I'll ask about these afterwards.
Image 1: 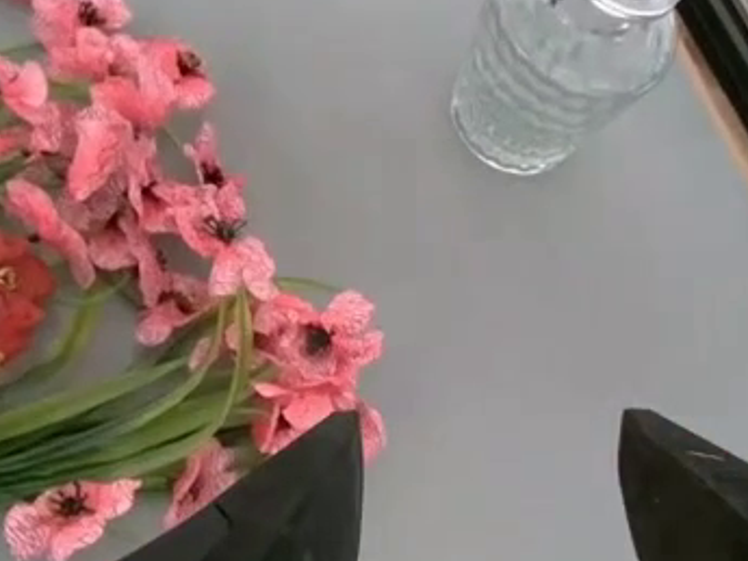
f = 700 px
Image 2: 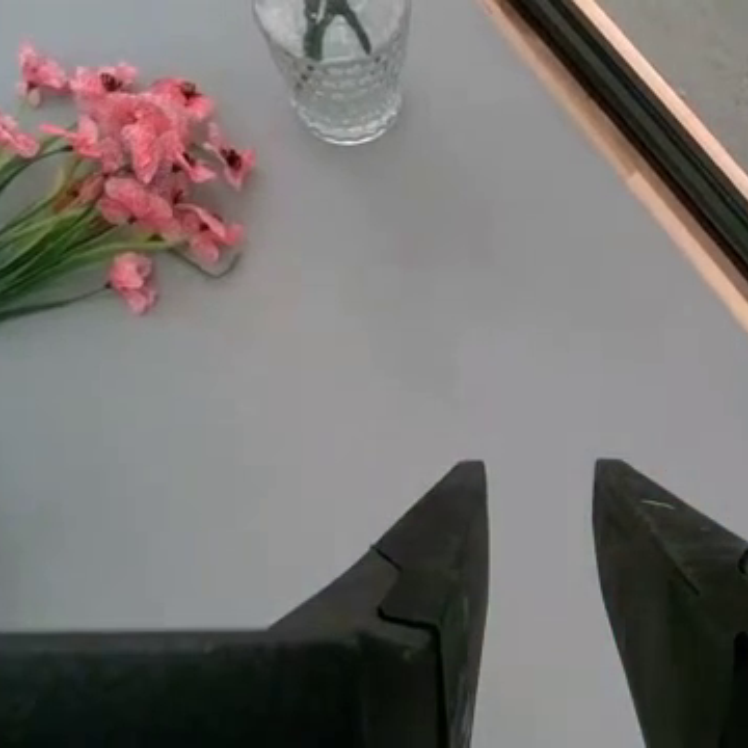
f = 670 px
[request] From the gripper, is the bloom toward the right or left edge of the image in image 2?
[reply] left
